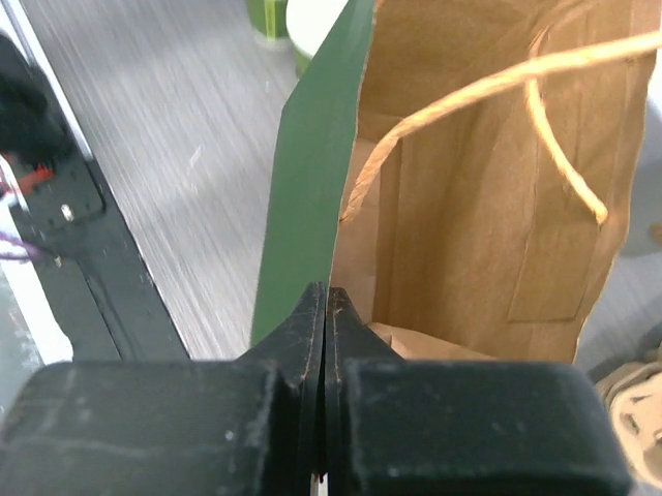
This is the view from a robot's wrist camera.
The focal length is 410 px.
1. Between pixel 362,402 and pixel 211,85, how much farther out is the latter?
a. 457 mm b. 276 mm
a.
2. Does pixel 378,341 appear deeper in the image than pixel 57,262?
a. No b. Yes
a.
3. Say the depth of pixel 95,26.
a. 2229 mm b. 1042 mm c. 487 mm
c.
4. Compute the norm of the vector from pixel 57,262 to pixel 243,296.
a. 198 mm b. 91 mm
a.
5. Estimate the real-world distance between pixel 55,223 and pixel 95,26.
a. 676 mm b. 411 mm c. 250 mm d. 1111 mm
c.
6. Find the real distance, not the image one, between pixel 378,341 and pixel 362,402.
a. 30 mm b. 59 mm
b.
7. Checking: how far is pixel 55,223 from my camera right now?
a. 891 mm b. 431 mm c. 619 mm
b.
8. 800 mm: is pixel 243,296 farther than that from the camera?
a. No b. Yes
a.
